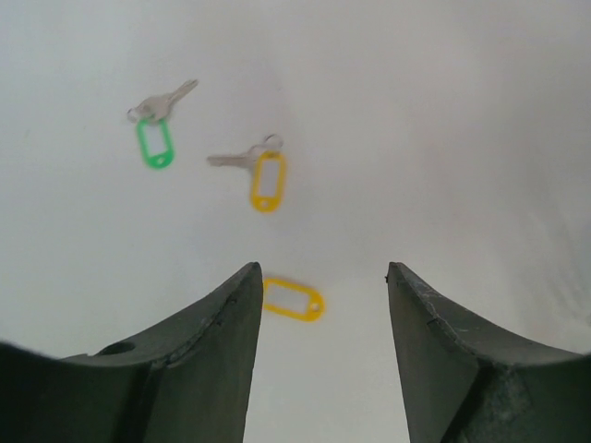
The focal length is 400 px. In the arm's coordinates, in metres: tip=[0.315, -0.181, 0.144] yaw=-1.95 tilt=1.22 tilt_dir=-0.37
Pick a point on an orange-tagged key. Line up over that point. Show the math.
Orange-tagged key: at (293, 300)
Where the gripper would land: (330, 313)
Gap right in the picture ≈ -0.025 m
Gap up in the picture ≈ 0.009 m
Picture right, in the arm's axes = (cos(yaw), sin(yaw)) = (cos(-1.95), sin(-1.95)) = (-0.370, -0.929)
Picture up, in the arm's axes = (-sin(yaw), cos(yaw)) = (0.929, -0.370)
Move = gap right × picture right + gap up × picture up = -0.025 × (-0.370, -0.929) + 0.009 × (0.929, -0.370) = (0.018, 0.020) m
Goal = tip + move = (0.315, -0.181) + (0.018, 0.020) = (0.333, -0.161) m
Distance to move = √(0.018² + 0.020²) = 0.027 m
Lined up before the move (within 0.02 m)? 0.027 ≥ 0.02, so no
